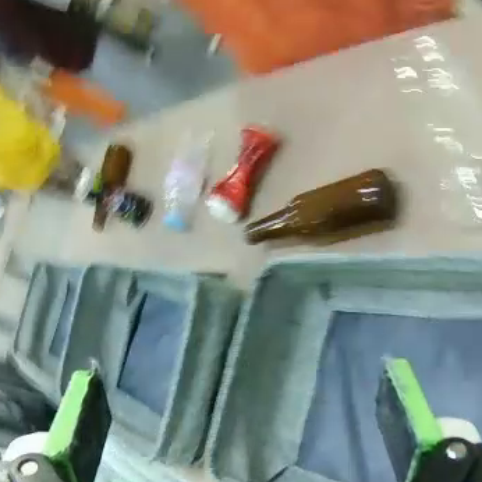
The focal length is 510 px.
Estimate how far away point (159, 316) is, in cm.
72.0
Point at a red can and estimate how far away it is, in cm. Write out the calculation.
Position in the image: (244, 172)
Edges: (222, 217), (263, 130)
Apparent span = √((263 - 222)² + (217 - 130)²) = 96 px
Real span ≈ 12.8 cm
Depth = focal length × real span / apparent span = 510 × 12.8 / 96 = 68.0 cm
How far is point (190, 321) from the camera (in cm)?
52.9
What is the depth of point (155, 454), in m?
0.51
